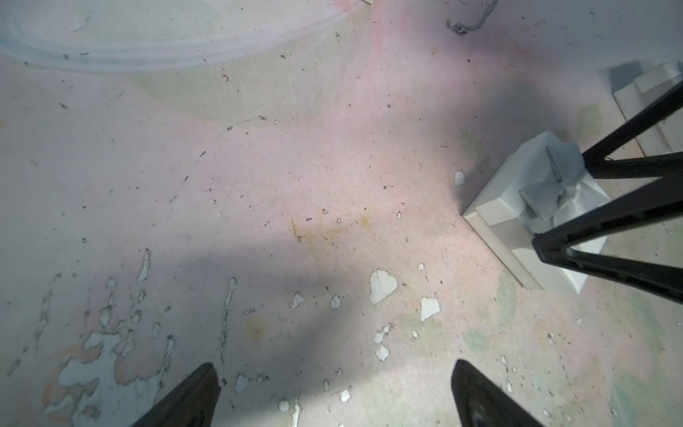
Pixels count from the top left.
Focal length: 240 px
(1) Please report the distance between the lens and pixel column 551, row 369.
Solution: 16.7 cm
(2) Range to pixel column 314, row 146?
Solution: 15.7 cm
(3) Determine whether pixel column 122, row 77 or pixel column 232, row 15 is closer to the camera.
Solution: pixel column 122, row 77
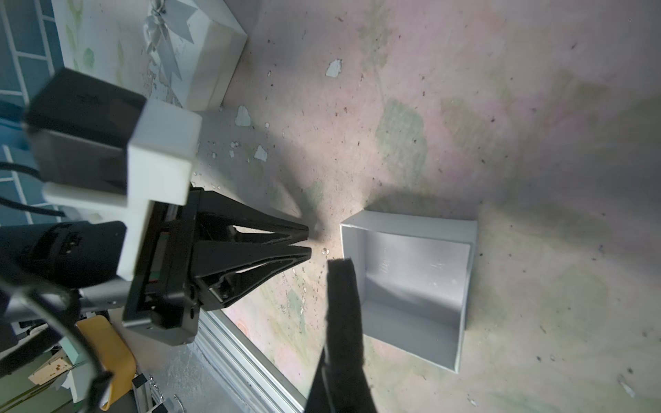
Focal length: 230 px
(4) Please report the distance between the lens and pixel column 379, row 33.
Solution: 13.6 cm
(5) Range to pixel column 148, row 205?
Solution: 10.2 cm
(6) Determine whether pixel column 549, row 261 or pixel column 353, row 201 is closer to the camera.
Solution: pixel column 549, row 261
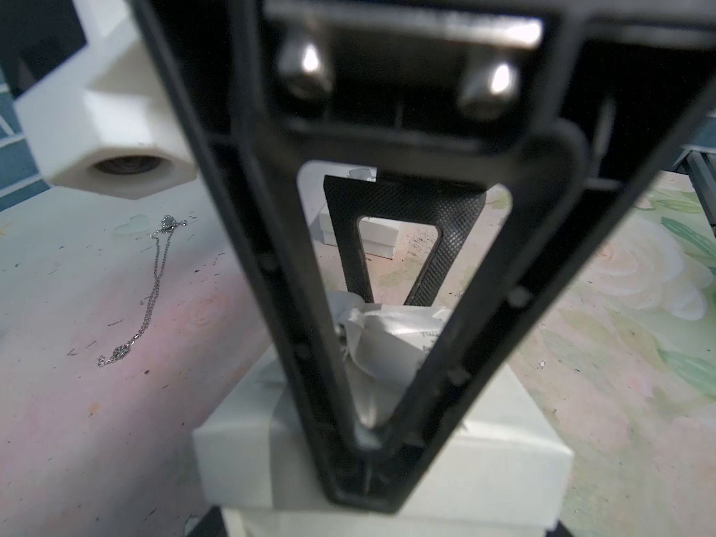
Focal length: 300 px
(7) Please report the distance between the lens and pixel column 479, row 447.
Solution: 5.7 cm
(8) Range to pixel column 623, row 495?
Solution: 14.8 cm
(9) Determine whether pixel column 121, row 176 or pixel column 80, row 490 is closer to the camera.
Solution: pixel column 121, row 176
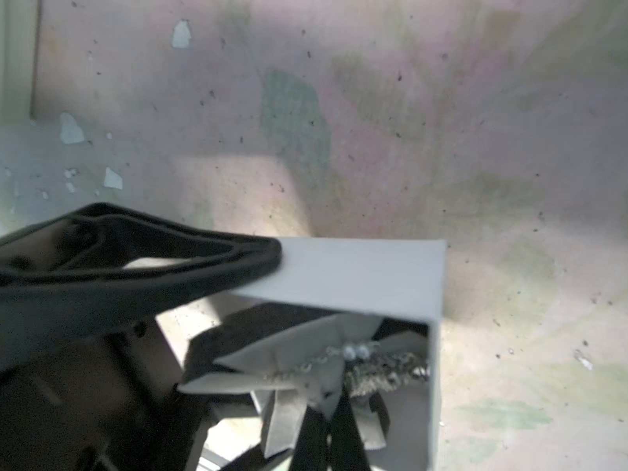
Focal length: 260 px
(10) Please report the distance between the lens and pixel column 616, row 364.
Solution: 11.0 cm
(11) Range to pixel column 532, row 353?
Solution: 12.1 cm
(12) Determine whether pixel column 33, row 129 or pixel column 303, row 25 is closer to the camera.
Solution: pixel column 303, row 25
